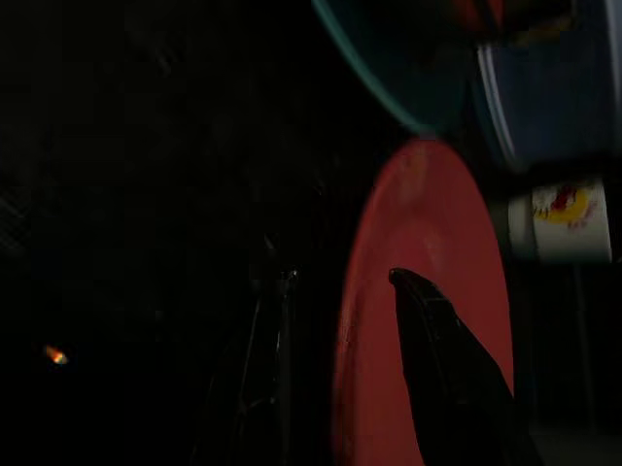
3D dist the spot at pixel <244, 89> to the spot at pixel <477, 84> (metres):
0.218
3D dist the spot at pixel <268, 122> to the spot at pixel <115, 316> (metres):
0.083
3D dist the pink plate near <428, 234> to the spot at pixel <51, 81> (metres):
0.184
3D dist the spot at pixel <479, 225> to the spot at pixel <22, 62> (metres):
0.230
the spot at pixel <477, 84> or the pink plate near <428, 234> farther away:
spot at pixel <477, 84>
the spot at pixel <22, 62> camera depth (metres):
0.082
